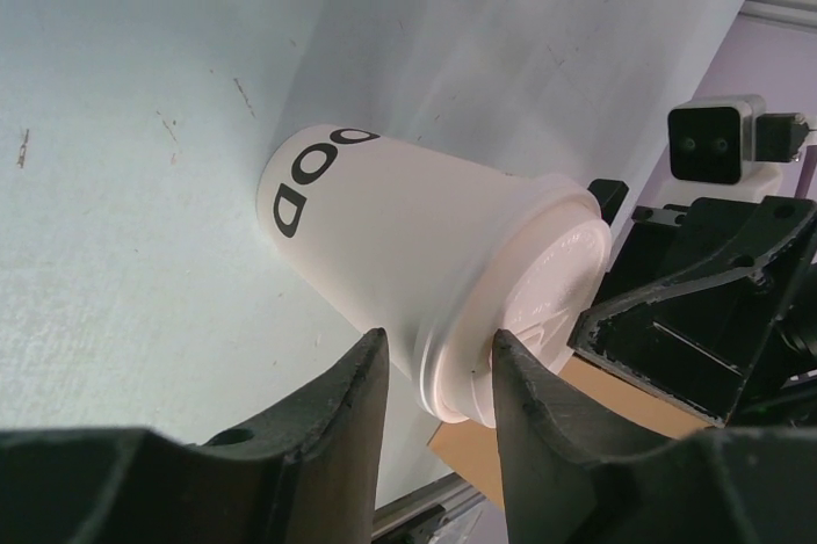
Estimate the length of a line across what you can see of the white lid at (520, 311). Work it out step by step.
Physical size ≈ 7.8 cm
Edges: (437, 416), (599, 213)
Apparent size = sqrt((599 - 437)^2 + (416 - 213)^2) = 260 px
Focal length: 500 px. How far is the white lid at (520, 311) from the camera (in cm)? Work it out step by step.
Depth = focal length * physical size / apparent size = 500 * 7.8 / 260 = 15.0 cm
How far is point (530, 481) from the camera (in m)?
0.077
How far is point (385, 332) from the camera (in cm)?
14.2
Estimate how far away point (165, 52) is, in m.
0.150
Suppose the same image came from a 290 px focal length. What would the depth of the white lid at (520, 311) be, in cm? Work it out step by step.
Depth = focal length * physical size / apparent size = 290 * 7.8 / 260 = 8.7 cm
